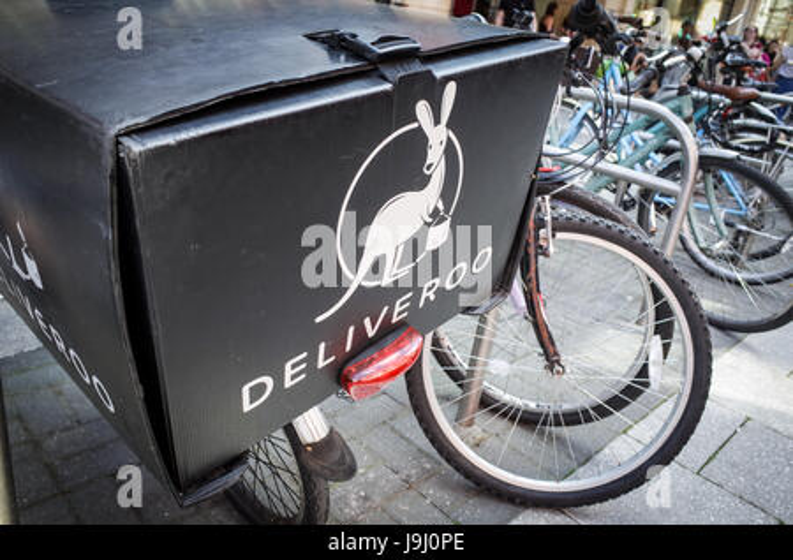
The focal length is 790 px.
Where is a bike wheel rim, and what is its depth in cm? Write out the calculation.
Location: (612, 472)
Opposite edges: (471, 462), (689, 338)
Size in pixels = sqrt((689 - 471)**2 + (462 - 338)**2) = 251 px
Actual size ~ 49.1 cm
Distance from the camera = focal length * actual size / size in pixels = 790 * 49.1 / 251 = 154.5 cm
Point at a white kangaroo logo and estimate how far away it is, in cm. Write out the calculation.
Location: (407, 206)
Opposite edges: (321, 321), (455, 83)
Size in pixels = sqrt((455 - 321)**2 + (321 - 83)**2) = 273 px
Actual size ~ 36.3 cm
Distance from the camera = focal length * actual size / size in pixels = 790 * 36.3 / 273 = 105.0 cm
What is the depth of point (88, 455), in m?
1.633
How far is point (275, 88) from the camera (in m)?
0.880
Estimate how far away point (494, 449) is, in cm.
173.3
